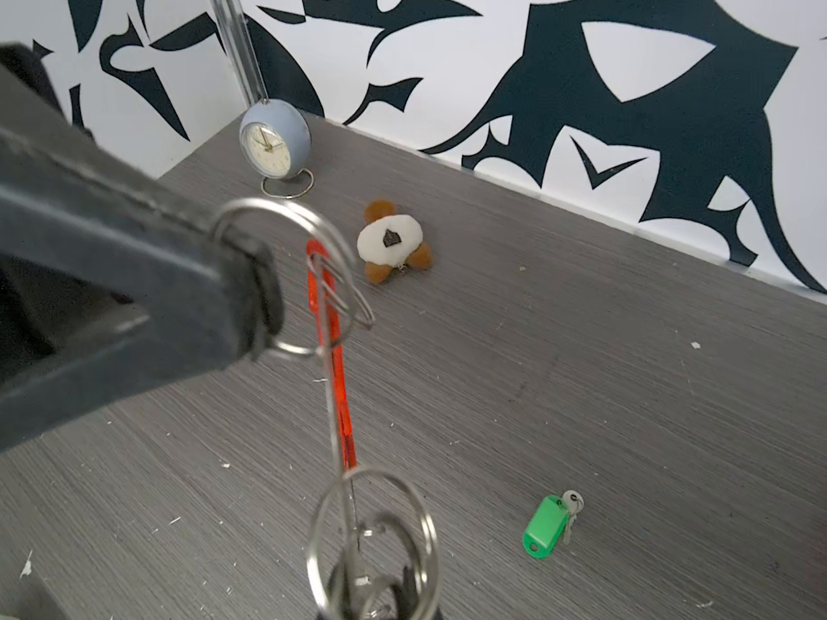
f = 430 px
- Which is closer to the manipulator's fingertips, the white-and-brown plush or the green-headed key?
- The green-headed key
